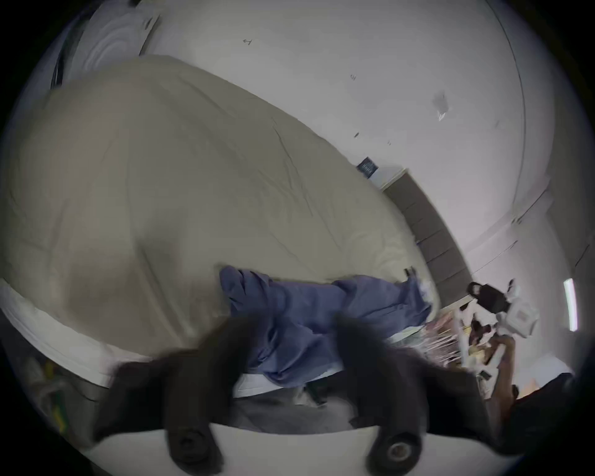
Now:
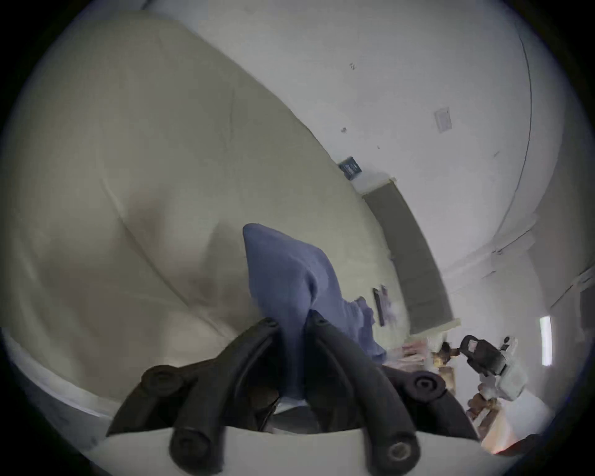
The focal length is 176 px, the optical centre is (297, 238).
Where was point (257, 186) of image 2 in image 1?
[321, 202]
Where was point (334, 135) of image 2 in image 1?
[348, 140]
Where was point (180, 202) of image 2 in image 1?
[293, 221]
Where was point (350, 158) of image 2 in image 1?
[367, 158]
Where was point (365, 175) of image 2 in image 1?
[381, 171]
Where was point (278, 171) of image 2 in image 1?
[326, 187]
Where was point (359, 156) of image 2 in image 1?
[374, 156]
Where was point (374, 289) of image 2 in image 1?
[406, 270]
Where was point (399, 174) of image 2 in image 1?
[412, 165]
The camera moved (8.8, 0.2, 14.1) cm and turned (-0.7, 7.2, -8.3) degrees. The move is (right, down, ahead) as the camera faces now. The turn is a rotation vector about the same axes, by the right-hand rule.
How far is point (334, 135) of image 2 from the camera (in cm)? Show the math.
In image 1: (348, 140)
Lens distortion: too large to triangulate
Estimated depth ≈ 103.8 cm
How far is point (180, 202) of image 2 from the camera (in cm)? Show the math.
In image 1: (293, 221)
Lens distortion: too large to triangulate
Estimated depth ≈ 16.3 cm
